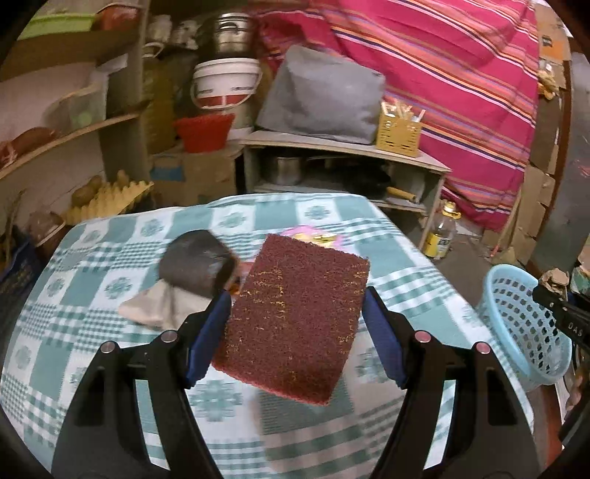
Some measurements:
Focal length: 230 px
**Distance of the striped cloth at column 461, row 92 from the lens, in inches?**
30.3 inches

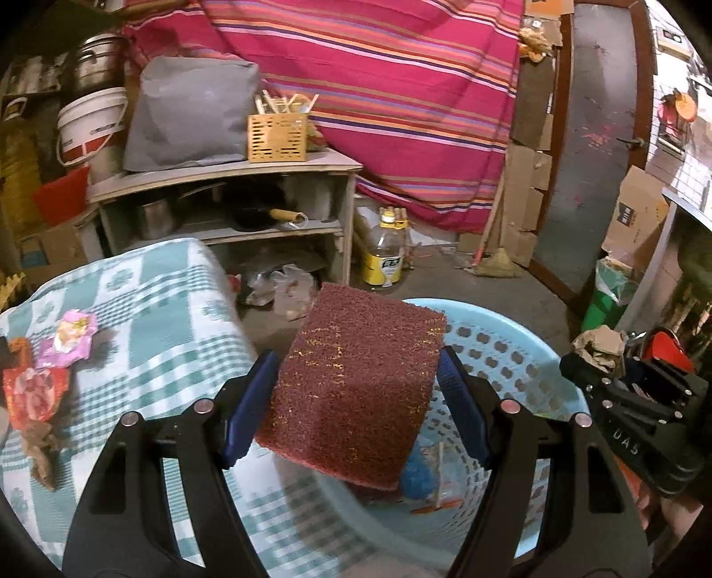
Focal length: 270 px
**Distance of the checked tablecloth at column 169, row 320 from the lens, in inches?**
9.5 inches

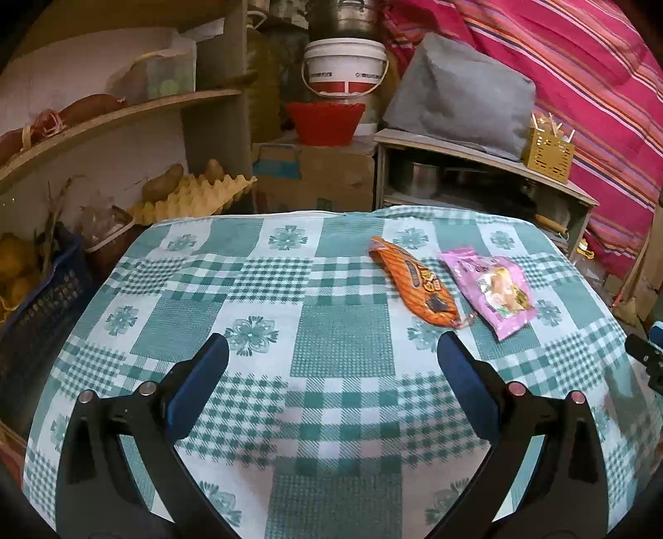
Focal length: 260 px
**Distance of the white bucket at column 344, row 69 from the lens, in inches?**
26.4 inches

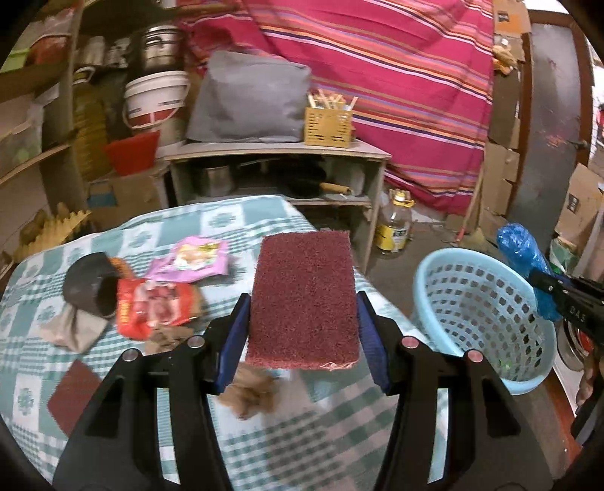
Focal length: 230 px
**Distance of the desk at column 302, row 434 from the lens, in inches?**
5.2 inches

